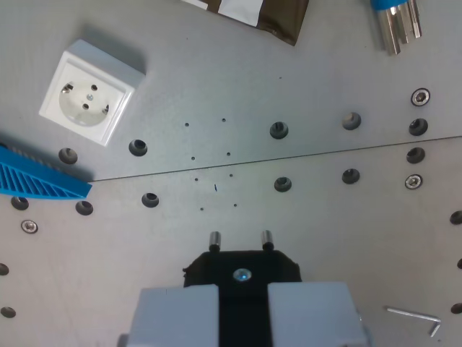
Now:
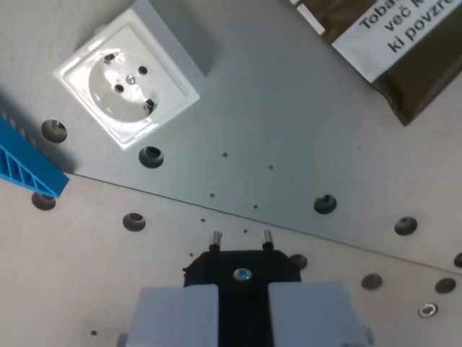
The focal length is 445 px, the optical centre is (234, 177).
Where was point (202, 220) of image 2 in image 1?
[195, 179]
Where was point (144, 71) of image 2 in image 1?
[95, 88]
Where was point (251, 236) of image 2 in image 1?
[237, 178]
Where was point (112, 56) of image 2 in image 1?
[70, 86]
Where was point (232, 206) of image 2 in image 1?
[211, 160]
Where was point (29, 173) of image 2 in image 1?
[60, 188]
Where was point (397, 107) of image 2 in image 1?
[280, 34]
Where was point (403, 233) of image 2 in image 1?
[353, 128]
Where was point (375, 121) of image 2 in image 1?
[280, 52]
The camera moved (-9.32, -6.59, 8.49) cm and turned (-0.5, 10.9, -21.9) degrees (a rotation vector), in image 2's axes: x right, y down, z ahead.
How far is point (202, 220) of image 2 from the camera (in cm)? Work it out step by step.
In image 1: (195, 179)
Lens distortion: small
Corrected for the turn = (195, 179) rotated by (0.5, -10.9, 21.9) degrees = (112, 144)
Parallax in x = 112 - 202 = -90 px
Pixels from centre = 112 - 234 = -122 px
Depth = (focal length · move right - pixels from centre · move ahead) / parallax = (445 · (-9.32) - (-122) · 8.49) / (-90) = (-4147.4 - (-1035.78)) / (-90) = -3111.62 / (-90) = 34.6 cm
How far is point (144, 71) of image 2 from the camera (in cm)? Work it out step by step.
In image 1: (95, 88)
Lens distortion: small
Corrected for the turn = (95, 88) rotated by (0.5, -10.9, 21.9) degrees = (46, 12)
Parallax in x = 46 - 144 = -98 px
Pixels from centre = 46 - 234 = -188 px
Depth = (focal length · move right - pixels from centre · move ahead) / parallax = (445 · (-9.32) - (-188) · 8.49) / (-98) = (-4147.4 - (-1596.12)) / (-98) = -2551.28 / (-98) = 26.0 cm
